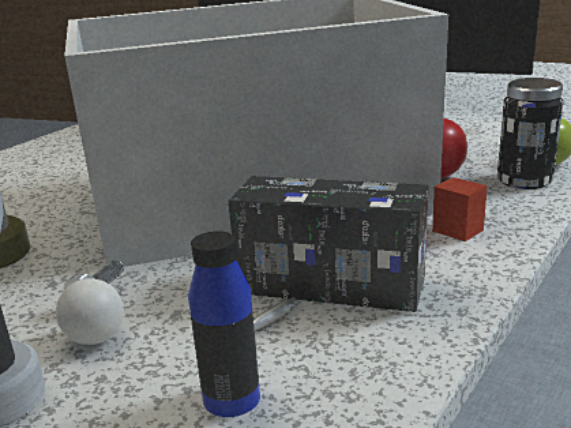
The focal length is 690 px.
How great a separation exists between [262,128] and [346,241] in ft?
0.568

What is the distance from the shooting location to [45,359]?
57.4 cm

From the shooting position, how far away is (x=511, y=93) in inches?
32.52

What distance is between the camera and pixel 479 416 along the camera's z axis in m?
1.451

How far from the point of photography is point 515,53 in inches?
40.85

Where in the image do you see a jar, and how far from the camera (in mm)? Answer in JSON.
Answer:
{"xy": [530, 132], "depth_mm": 821}

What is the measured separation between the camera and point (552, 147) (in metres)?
0.833

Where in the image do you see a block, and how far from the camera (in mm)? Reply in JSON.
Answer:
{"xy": [459, 209], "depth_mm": 725}

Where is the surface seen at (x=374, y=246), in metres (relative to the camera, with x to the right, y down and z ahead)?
(0.077, 0.028, 0.595)

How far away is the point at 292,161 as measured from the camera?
731mm

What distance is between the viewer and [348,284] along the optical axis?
61.7 cm

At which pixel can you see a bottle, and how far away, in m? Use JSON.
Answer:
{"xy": [222, 327], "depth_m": 0.461}

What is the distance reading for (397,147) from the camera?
758 millimetres

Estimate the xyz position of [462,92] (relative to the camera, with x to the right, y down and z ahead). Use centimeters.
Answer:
(33.1, -22.5, 130.7)

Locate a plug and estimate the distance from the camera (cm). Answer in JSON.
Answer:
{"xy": [274, 314], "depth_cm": 60.0}
